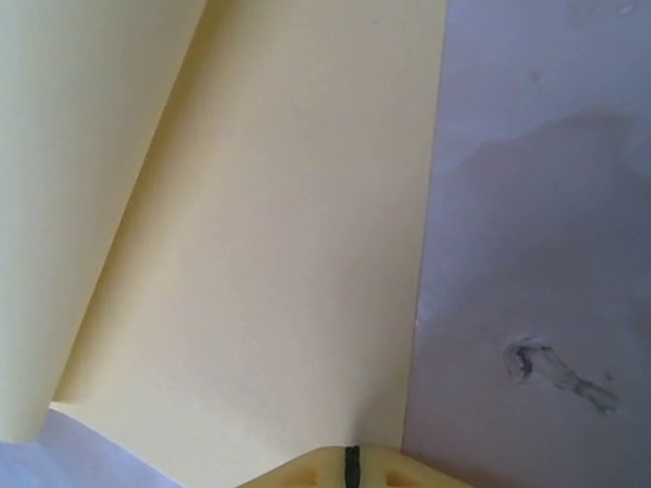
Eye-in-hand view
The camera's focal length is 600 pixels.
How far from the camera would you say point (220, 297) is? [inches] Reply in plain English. Depth: 4.0 in.
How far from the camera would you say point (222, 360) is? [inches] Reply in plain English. Roughly 4.2 in from the viewpoint.
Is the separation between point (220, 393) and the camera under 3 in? no
